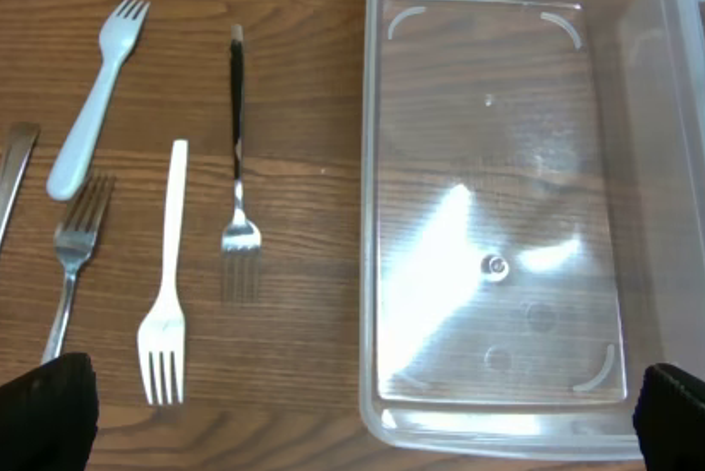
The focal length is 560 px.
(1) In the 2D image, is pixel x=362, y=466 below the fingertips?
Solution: yes
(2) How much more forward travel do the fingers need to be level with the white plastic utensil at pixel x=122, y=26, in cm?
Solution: approximately 33.4 cm
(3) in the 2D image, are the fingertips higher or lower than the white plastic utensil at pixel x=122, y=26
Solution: lower
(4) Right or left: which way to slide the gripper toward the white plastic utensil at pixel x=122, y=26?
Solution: left
